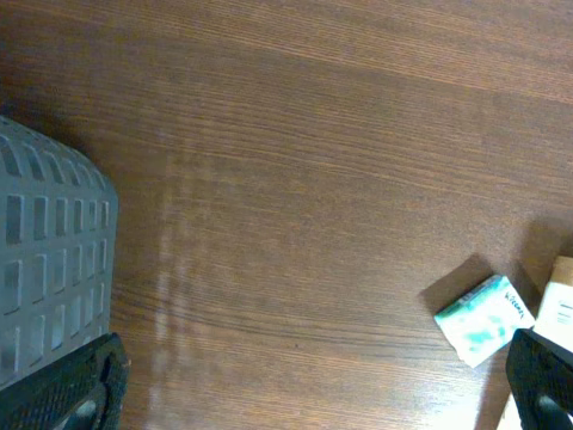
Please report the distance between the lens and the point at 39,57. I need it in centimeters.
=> Somewhere near 38.4 cm.
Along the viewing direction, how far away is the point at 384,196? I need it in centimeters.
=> The depth is 37.0 cm.
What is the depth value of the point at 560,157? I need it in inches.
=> Around 14.2 in.
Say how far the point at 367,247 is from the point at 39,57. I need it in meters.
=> The distance is about 0.358 m.
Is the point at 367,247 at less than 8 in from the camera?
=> No.
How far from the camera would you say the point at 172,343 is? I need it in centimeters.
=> About 38.1 cm from the camera.
